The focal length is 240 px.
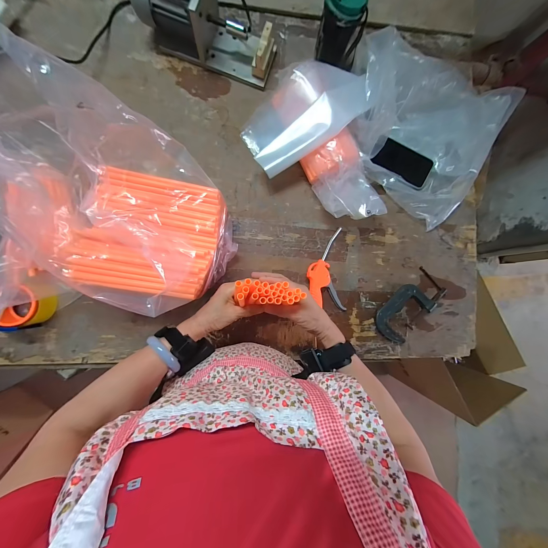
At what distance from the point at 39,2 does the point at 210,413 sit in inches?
35.23

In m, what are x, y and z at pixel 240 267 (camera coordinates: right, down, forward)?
(-0.076, -0.014, 0.546)

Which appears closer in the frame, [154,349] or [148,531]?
[148,531]

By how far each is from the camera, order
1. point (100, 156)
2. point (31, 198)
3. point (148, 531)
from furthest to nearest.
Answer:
point (31, 198), point (100, 156), point (148, 531)

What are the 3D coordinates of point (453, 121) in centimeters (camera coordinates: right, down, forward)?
(44.5, -37.9, 58.7)

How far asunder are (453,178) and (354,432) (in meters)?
0.658

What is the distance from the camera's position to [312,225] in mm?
574

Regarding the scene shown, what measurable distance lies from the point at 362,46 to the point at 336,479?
0.789 meters

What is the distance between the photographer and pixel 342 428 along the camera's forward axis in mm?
214

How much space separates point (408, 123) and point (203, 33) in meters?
0.508

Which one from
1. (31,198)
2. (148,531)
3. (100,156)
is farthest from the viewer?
(31,198)

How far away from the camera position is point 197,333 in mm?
384

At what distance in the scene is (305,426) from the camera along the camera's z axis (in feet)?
0.705

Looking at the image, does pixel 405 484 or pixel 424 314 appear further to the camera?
pixel 424 314

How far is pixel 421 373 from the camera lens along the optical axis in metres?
1.016

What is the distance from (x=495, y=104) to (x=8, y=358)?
1.231m

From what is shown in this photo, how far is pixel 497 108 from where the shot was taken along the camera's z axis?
57.7 cm

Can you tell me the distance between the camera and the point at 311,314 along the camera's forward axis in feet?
1.294

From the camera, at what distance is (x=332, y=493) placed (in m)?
0.174

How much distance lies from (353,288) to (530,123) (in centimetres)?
137.5

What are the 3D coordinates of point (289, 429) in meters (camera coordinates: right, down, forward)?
(0.014, 0.142, 0.216)

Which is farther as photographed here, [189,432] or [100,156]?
[100,156]

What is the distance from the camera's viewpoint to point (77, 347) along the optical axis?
501 millimetres
